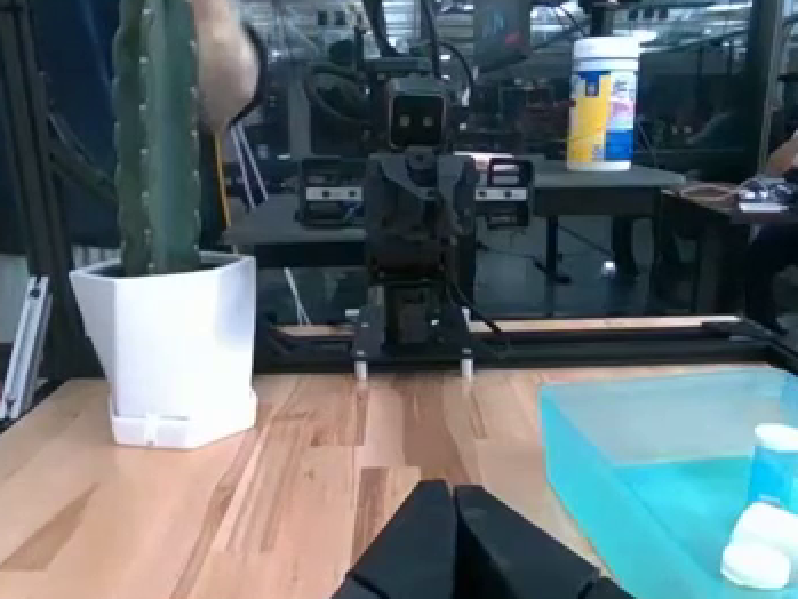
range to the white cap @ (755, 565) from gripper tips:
264 millimeters
